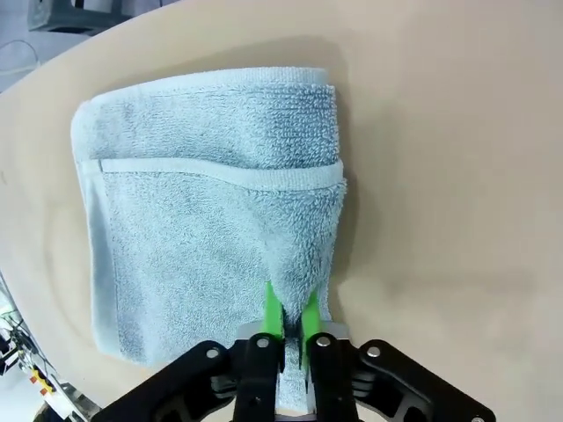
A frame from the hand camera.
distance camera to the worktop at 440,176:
12 cm
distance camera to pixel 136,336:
21 cm
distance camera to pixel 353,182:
14 cm
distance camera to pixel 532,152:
10 cm
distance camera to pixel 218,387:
10 cm
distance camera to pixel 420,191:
13 cm
